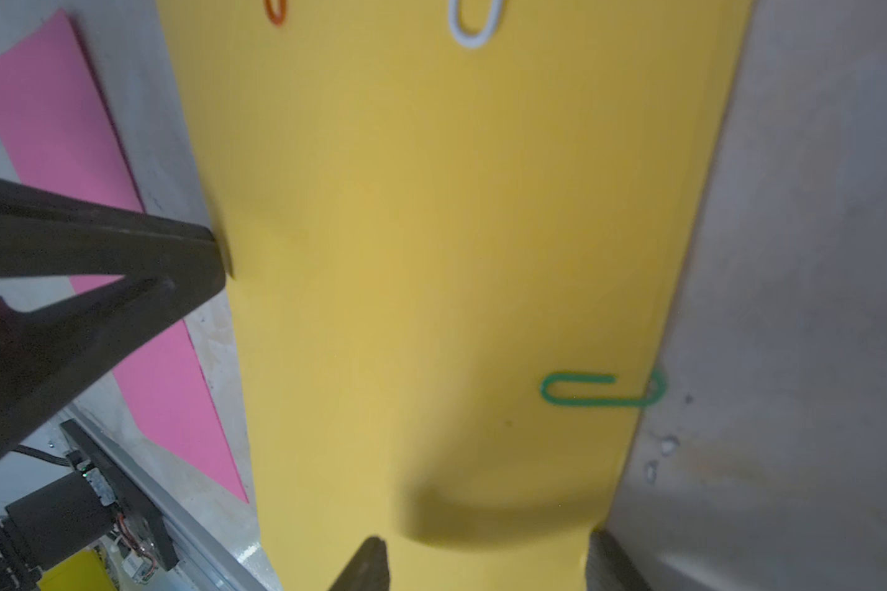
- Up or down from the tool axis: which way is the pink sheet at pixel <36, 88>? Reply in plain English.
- In the tool frame, pointing straight at the pink sheet at pixel <36, 88> requires the gripper to move up.
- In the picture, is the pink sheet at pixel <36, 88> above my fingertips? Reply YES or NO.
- YES.
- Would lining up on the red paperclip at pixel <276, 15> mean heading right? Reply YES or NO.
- NO
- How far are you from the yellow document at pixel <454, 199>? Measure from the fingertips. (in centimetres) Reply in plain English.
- Right now, the yellow document at pixel <454, 199> is 7 cm from the gripper tips.
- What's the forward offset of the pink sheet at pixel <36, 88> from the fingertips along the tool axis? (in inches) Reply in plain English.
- The forward distance from the fingertips along the gripper's axis to the pink sheet at pixel <36, 88> is 5 in.
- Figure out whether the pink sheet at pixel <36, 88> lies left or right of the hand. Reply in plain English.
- Relative to the end effector, the pink sheet at pixel <36, 88> falls on the left.
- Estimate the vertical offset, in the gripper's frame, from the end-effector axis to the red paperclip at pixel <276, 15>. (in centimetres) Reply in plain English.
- The up/down offset of the red paperclip at pixel <276, 15> from the tool axis, in the gripper's own frame, is 10 cm up.
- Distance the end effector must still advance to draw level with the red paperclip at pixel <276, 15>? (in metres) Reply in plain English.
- Projected onto the approach axis, the distance from the fingertips to the red paperclip at pixel <276, 15> comes to 0.04 m.
